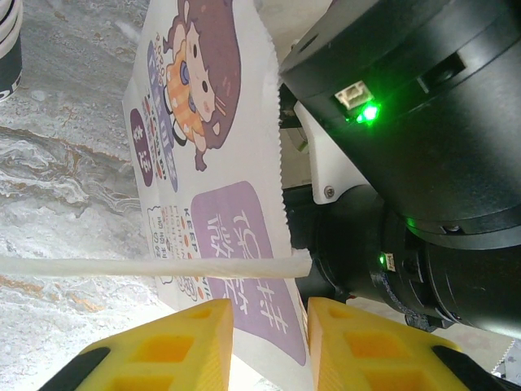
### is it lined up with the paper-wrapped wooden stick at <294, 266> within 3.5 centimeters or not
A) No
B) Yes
B

